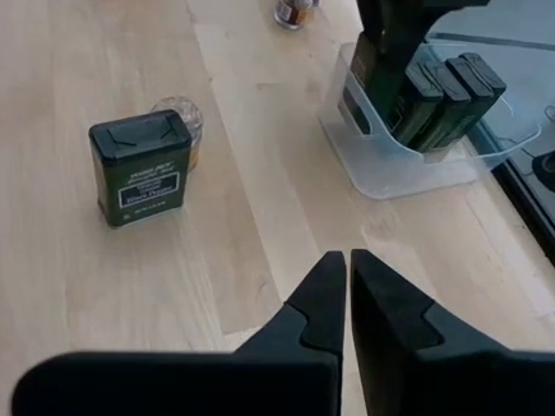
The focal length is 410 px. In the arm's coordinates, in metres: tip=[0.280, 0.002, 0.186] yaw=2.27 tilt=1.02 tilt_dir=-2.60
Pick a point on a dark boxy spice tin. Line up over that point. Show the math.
Dark boxy spice tin: at (140, 143)
Going straight down, the gripper lands at: (245, 404)
Offset right in the picture ≈ -0.088 m
Offset up in the picture ≈ 0.128 m
Picture right, in the arm's axes = (cos(yaw), sin(yaw)) = (cos(2.27), sin(2.27)) = (-0.644, 0.765)
Picture up, in the arm's axes = (-sin(yaw), cos(yaw)) = (-0.765, -0.644)
Move = offset right × picture right + offset up × picture up = -0.088 × (-0.644, 0.765) + 0.128 × (-0.765, -0.644) = (-0.041, -0.150) m
Target = tip + move = (0.280, 0.002) + (-0.041, -0.150) = (0.239, -0.148) m
Distance to move = √((-0.041)² + (-0.150)²) = 0.156 m
Lined up to begin with (within 0.02 m)? 0.156 ≥ 0.02, so no
